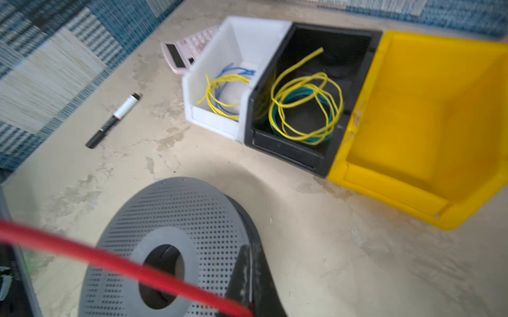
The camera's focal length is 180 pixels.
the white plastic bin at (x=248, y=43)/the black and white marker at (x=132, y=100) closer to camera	The white plastic bin
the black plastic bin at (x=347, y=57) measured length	18.1 centimetres
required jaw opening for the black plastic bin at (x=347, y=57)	11.8 centimetres
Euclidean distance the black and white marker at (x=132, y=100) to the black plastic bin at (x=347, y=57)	42.8 centimetres
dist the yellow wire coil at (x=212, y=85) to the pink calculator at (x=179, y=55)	13.8 centimetres
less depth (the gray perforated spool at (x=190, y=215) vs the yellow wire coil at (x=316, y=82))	The gray perforated spool
